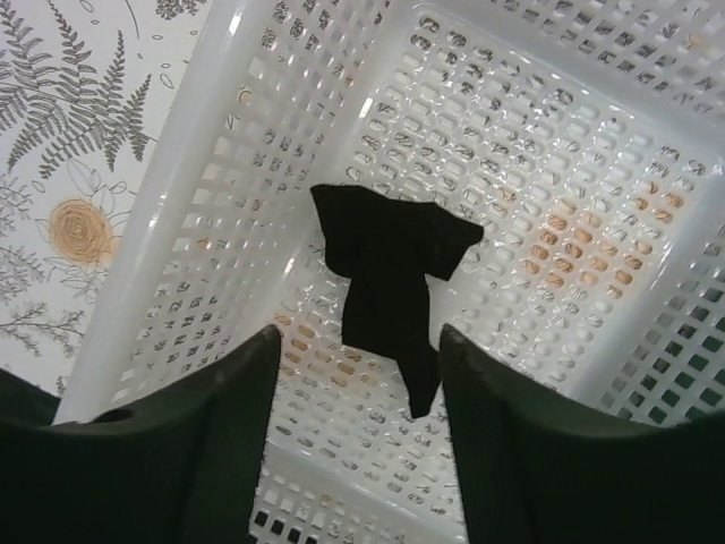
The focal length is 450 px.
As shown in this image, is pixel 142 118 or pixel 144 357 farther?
pixel 142 118

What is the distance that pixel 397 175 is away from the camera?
246 millimetres

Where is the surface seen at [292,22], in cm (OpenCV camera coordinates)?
(-2.6, -9.4, 16.3)

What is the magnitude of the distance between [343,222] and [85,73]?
17.9 centimetres

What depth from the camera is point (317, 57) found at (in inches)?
7.44

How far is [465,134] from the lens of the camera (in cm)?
23.9

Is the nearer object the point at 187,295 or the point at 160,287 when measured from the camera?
the point at 160,287

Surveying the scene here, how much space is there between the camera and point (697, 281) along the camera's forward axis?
0.742 ft

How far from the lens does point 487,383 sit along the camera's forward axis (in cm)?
9.4

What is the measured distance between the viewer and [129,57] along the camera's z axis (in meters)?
0.25

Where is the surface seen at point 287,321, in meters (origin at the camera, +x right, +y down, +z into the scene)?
(-0.045, 0.026, 0.267)

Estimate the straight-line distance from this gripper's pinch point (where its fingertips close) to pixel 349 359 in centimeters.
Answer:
12.3

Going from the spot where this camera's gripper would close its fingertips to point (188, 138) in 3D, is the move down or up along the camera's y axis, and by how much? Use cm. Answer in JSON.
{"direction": "up", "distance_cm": 6.7}

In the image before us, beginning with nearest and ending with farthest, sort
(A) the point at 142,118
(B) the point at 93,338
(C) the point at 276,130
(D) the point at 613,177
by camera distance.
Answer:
(B) the point at 93,338 < (C) the point at 276,130 < (D) the point at 613,177 < (A) the point at 142,118

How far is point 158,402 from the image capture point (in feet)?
0.28

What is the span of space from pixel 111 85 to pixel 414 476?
29.8 cm

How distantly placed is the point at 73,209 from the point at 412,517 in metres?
0.29

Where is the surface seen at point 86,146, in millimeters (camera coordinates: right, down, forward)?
(-166, -78, 264)

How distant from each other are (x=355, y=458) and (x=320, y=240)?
5.48 inches

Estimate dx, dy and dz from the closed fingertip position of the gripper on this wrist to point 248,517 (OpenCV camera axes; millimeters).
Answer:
(-27, 40, -41)

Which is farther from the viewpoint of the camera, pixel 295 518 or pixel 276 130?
pixel 295 518

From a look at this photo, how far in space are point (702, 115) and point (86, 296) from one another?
36.0 cm

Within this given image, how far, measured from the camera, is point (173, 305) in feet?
0.63

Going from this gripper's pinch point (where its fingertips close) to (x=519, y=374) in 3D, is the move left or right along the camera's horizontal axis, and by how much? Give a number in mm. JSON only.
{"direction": "right", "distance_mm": 37}

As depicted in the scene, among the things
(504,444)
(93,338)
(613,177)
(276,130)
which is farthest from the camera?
(613,177)

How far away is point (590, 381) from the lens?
0.26 meters

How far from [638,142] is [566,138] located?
3.7 centimetres
